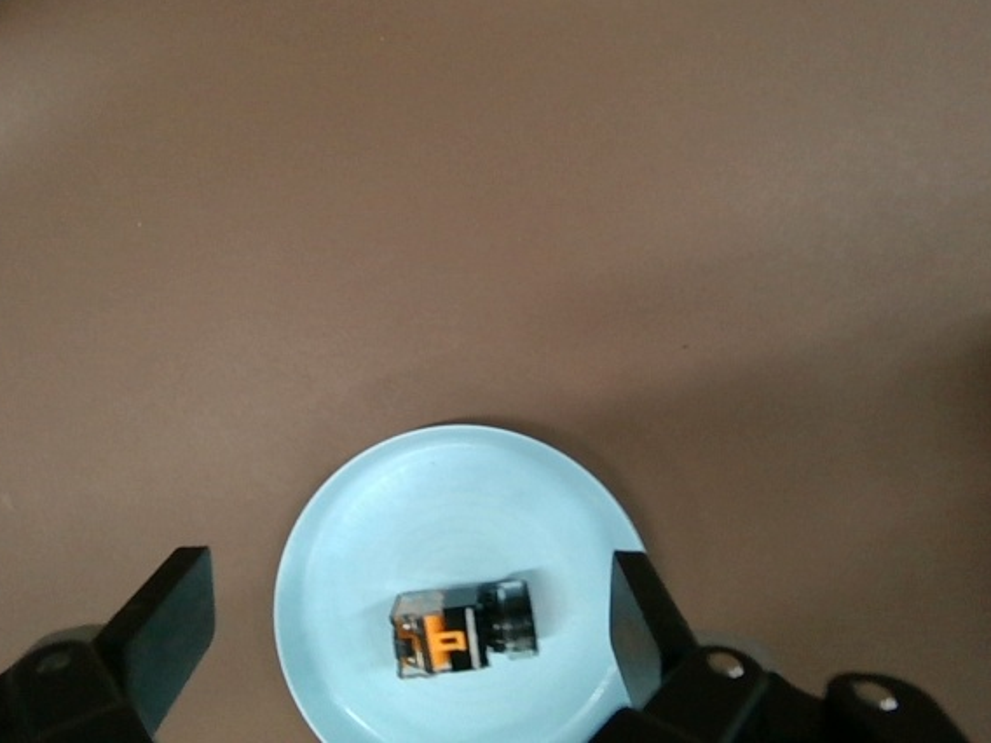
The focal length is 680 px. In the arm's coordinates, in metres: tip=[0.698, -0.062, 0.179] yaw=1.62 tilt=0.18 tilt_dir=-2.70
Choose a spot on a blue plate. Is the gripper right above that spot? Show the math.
Blue plate: at (445, 506)
Going straight down, the gripper lands at: (459, 483)
Error right in the image ≈ -0.008 m
Error up in the image ≈ -0.012 m
Image right, in the arm's axes = (cos(yaw), sin(yaw)) = (cos(1.62), sin(1.62)) = (-0.049, 0.999)
Image up, in the arm's axes = (-sin(yaw), cos(yaw)) = (-0.999, -0.049)
Move = error right × image right + error up × image up = -0.008 × (-0.049, 0.999) + (-0.012) × (-0.999, -0.049) = (0.012, -0.007) m
Target = tip + move = (0.698, -0.062) + (0.012, -0.007) = (0.710, -0.069) m
Length of the move = √(0.012² + (-0.007)²) = 0.014 m
Lined up (within 0.02 m)? 0.014 < 0.02, so yes
